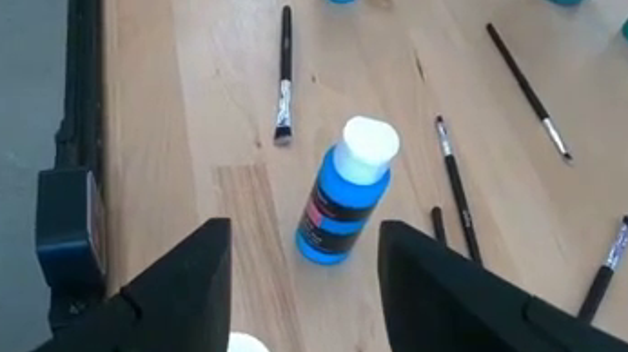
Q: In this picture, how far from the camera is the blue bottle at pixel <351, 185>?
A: 28.4 cm
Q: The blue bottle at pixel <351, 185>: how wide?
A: 3.1 cm
